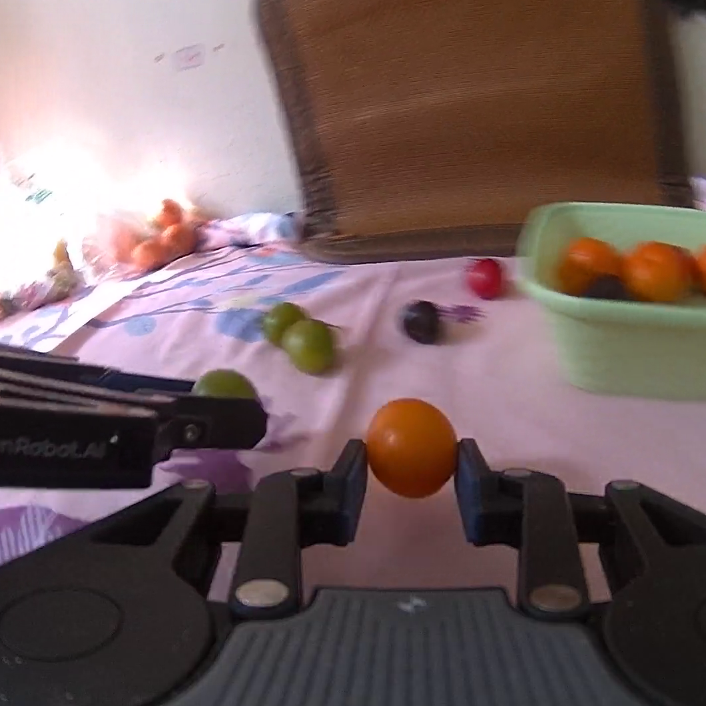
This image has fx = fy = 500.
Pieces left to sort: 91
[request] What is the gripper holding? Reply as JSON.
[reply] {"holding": "round orange fruit"}
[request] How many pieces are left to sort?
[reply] 91 pieces
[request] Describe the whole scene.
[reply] A black gripper holds a round orange fruit above a pink patterned cloth, with another dark robot arm part reaching in from the left. Small green, dark and red fruit-like items lie on the cloth, and a light green container with more orange fruit sits on the right. Behind them are a brown woven panel with a dark border, a pale wall and a bright glare on the left.
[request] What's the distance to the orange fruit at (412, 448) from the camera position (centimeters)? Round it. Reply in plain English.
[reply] The scene depth at the orange fruit at (412, 448) is 13 cm.
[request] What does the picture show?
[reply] A robot gripper holding an orange fruit over a pink patterned cloth scattered with small fruit-like items, beside a light green container.
